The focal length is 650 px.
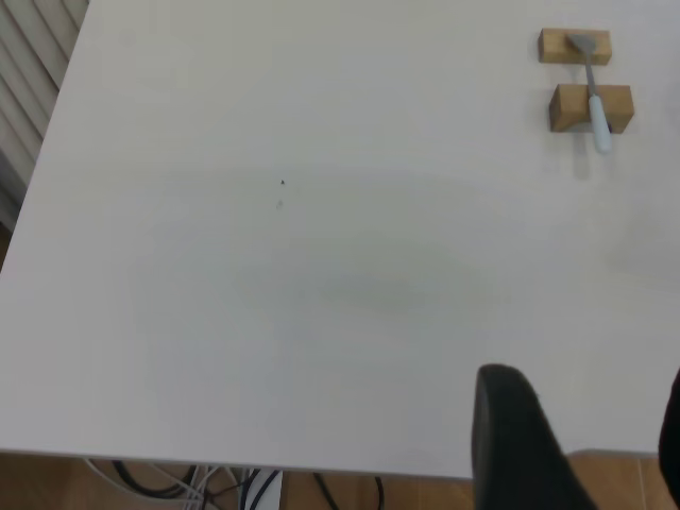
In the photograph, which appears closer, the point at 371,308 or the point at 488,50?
the point at 371,308

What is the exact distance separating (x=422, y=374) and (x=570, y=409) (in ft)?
0.347

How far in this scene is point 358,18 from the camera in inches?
25.08

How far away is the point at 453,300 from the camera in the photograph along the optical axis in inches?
19.81

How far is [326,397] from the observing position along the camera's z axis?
470 millimetres

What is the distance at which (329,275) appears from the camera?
514mm

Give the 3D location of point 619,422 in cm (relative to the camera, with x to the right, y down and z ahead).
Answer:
(19.1, 11.2, 46.0)

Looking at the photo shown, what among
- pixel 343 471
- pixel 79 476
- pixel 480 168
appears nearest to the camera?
pixel 343 471

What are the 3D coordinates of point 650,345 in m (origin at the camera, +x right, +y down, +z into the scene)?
(0.224, 0.061, 0.485)

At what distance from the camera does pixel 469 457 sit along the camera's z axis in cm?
45.1

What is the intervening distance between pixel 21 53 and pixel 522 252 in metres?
0.707

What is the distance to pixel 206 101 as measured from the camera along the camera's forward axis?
59.4 cm

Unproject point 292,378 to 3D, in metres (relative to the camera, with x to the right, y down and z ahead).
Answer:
(-0.040, 0.085, 0.477)

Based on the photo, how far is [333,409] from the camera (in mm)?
466

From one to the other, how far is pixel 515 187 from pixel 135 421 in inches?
13.82

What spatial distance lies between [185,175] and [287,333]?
171mm

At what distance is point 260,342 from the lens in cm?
48.9

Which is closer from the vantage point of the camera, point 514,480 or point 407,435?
point 514,480

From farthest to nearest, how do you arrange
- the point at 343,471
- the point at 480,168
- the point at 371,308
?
the point at 480,168, the point at 371,308, the point at 343,471

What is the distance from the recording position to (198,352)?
0.487 meters

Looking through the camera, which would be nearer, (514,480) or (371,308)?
(514,480)

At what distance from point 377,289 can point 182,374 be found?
16.0 cm

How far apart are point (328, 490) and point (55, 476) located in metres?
0.542
